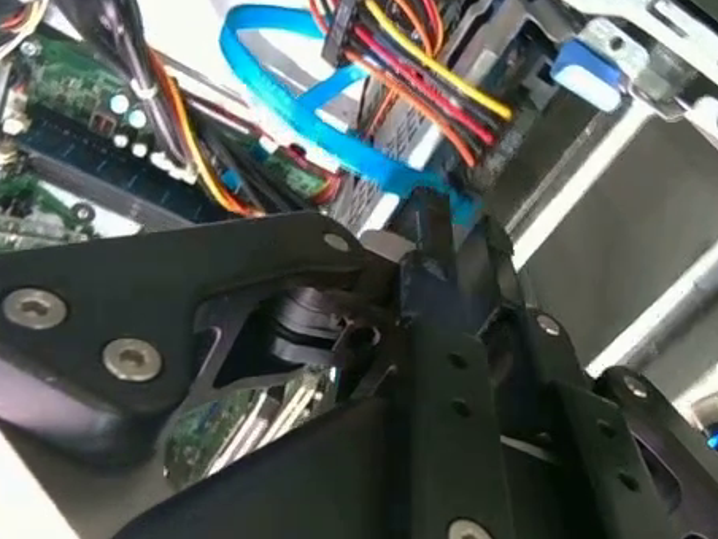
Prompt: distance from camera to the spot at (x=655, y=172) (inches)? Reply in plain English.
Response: The z-distance from the camera to the spot at (x=655, y=172) is 8.9 inches.

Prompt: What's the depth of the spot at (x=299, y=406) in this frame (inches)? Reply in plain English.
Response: The distance from the camera to the spot at (x=299, y=406) is 15.6 inches.

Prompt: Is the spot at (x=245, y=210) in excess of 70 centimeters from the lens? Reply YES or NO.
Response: NO

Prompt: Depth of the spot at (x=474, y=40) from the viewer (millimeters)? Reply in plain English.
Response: From where the picture was taken, the spot at (x=474, y=40) is about 170 millimeters away.

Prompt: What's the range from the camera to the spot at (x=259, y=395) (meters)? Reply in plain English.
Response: The z-distance from the camera to the spot at (x=259, y=395) is 0.323 meters.

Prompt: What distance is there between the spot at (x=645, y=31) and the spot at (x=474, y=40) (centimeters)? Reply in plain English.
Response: A straight line from the spot at (x=645, y=31) to the spot at (x=474, y=40) would be 5.2 centimeters long.

